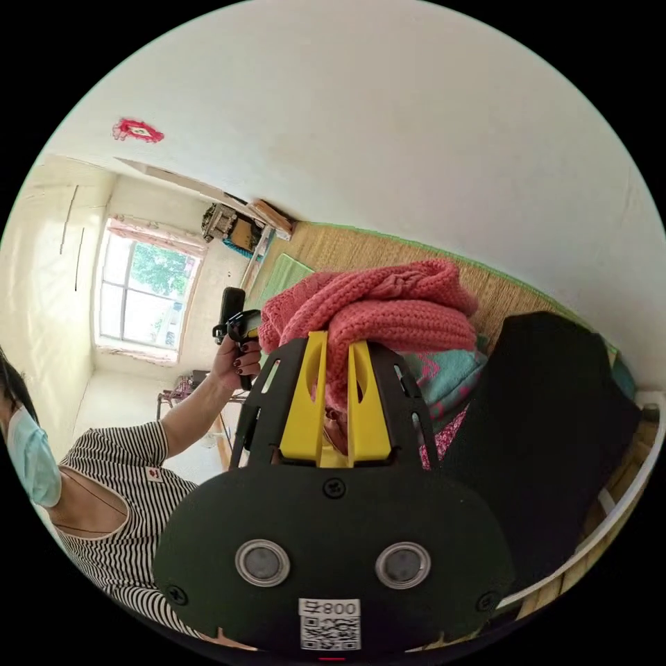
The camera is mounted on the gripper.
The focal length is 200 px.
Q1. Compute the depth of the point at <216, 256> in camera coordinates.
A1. 266.2 cm

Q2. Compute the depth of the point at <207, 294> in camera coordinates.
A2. 292.0 cm

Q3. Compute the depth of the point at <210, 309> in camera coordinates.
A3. 309.6 cm

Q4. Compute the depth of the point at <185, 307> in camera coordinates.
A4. 281.4 cm

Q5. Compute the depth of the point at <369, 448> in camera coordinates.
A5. 6.2 cm

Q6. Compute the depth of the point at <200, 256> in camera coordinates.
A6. 249.1 cm

